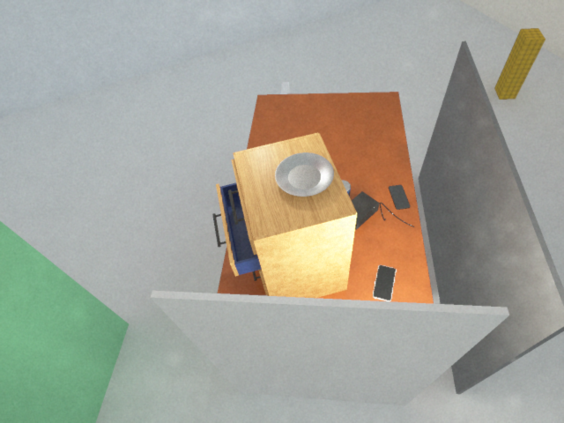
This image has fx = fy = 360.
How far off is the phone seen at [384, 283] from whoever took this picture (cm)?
148
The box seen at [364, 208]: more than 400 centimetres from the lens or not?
nope
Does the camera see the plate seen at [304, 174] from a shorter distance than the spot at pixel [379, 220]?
yep
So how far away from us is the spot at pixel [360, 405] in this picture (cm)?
195
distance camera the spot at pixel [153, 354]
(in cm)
221
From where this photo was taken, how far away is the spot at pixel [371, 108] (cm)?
215
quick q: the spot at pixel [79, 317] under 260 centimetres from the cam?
yep
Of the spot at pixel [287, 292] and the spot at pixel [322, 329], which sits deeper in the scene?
spot at pixel [287, 292]
